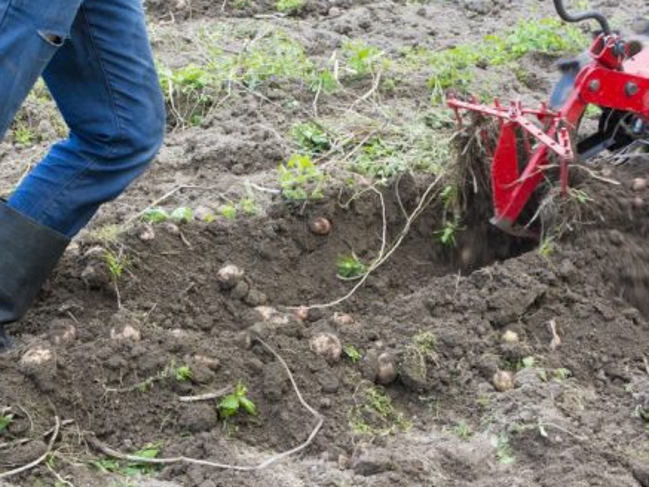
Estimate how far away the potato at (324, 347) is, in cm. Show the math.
Edge pixels: (310, 347), (342, 347)
Physical size: about 9.6 cm
Size in the image = 342 - 310 = 32 px
Focal length: about 1260 px
Depth = focal length * physical size / size in the image = 1260 * 9.6 / 32 = 378.0 cm
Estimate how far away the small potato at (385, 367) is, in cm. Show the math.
Edge pixels: (387, 352), (386, 385)
Physical size: about 9.9 cm
Size in the image = sqrt((387 - 386)^2 + (385 - 352)^2) = 33 px
Depth = focal length * physical size / size in the image = 1260 * 9.9 / 33 = 378.0 cm
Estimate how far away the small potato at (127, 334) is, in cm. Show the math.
Edge pixels: (110, 333), (140, 333)
Physical size: about 9.3 cm
Size in the image = 140 - 110 = 30 px
Depth = focal length * physical size / size in the image = 1260 * 9.3 / 30 = 390.6 cm
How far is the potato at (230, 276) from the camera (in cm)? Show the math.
Edge pixels: (215, 276), (244, 276)
Physical size: about 9.9 cm
Size in the image = 244 - 215 = 29 px
Depth = focal length * physical size / size in the image = 1260 * 9.9 / 29 = 430.1 cm
